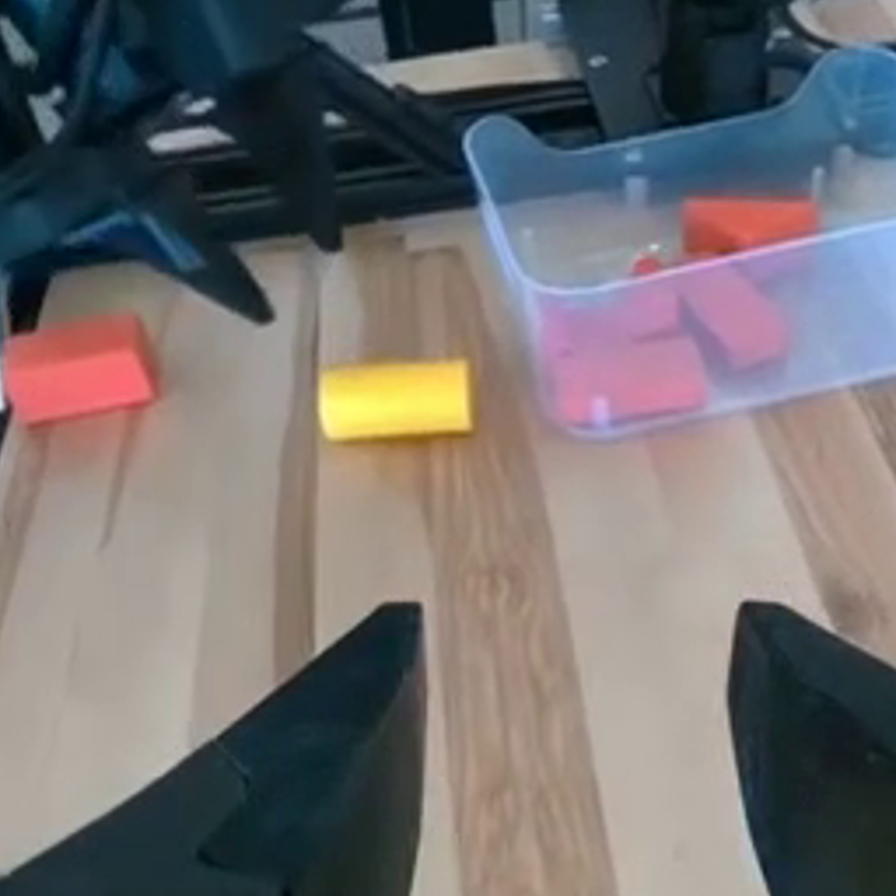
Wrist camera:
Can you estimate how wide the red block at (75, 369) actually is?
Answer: 4.2 cm
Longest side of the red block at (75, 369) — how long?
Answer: 6.6 cm
